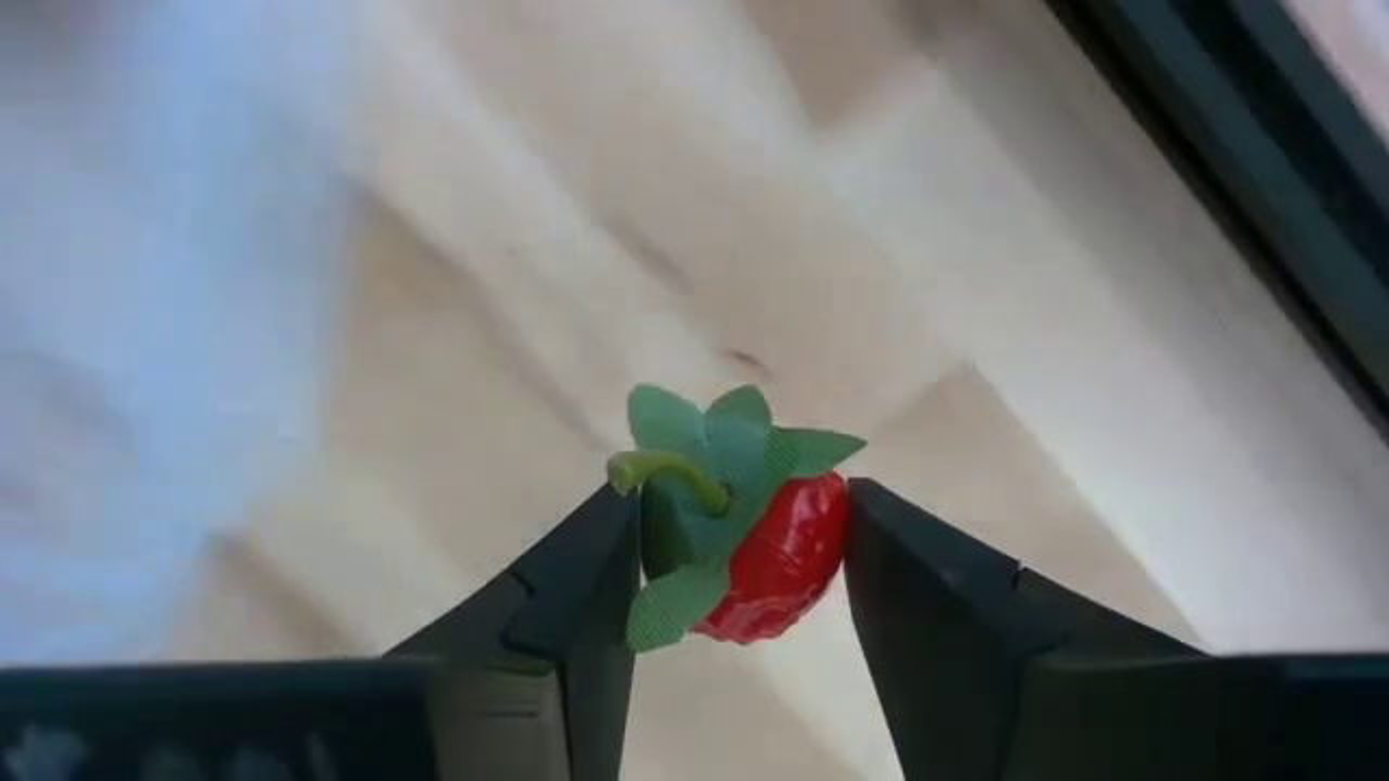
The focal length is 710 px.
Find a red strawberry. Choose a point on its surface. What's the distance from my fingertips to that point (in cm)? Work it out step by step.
Where the fingertips would meet: pixel (764, 512), depth ≈ 10.9 cm
Red strawberry: pixel (762, 552), depth ≈ 9.7 cm
Forward = object depth − fingertip depth = 9.7 − 10.9 = -1.2 cm
Right of the fingertips ≈ -0.1 cm
Down from the fingertips ≈ 0.4 cm
Straight-line distance = √(forward² + right² + down²) = √((-1.2)² + (-0.1)² + 0.4²) = 1.3 cm
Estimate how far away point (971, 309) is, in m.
0.157
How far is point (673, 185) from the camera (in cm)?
15.9
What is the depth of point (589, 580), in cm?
7.1
